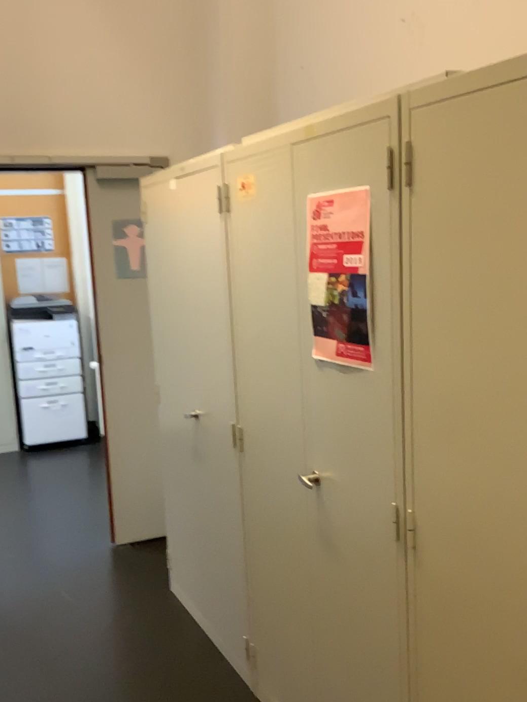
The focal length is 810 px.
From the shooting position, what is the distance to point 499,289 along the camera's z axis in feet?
4.89

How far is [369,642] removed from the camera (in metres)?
2.05

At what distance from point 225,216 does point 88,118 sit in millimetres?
1697

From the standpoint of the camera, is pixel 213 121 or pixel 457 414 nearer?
pixel 457 414

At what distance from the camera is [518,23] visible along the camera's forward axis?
2.51 meters

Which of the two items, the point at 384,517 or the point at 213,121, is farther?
the point at 213,121

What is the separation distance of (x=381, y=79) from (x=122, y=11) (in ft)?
5.21

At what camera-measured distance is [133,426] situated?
4.45 metres

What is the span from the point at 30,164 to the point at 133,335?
1.06m

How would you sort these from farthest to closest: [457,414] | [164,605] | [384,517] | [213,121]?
[213,121]
[164,605]
[384,517]
[457,414]

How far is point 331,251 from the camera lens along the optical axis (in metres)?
2.07

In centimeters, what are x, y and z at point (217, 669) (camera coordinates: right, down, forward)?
(-18, 122, 305)

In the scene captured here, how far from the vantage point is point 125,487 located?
14.7ft

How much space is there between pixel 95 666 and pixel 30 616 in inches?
23.3

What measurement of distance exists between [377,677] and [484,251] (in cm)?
115

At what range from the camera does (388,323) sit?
6.11 ft

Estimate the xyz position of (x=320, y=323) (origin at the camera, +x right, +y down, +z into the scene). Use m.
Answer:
(0.15, -0.07, 2.16)

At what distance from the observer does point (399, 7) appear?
10.1 feet

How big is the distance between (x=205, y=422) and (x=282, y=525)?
0.68 metres

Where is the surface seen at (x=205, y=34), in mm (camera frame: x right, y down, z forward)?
(-298, -1627, 4265)

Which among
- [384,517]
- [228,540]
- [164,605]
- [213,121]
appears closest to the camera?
[384,517]

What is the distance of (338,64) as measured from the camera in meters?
3.50

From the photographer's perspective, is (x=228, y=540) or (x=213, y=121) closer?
(x=228, y=540)
